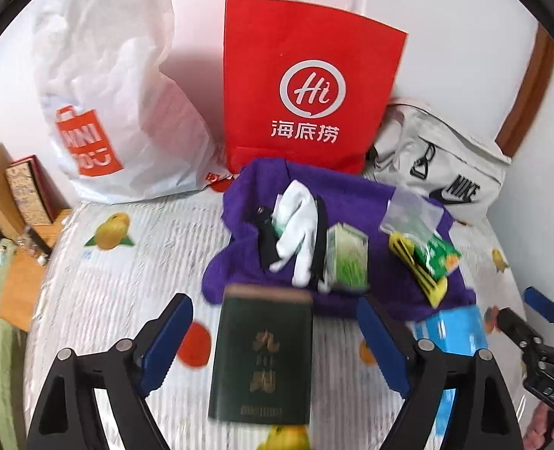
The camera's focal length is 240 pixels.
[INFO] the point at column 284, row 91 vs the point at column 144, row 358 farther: the point at column 284, row 91
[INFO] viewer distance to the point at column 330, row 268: 10 in
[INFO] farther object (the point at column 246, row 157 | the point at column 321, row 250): the point at column 246, row 157
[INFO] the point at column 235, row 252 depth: 9 in
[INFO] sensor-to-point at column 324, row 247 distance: 11 in
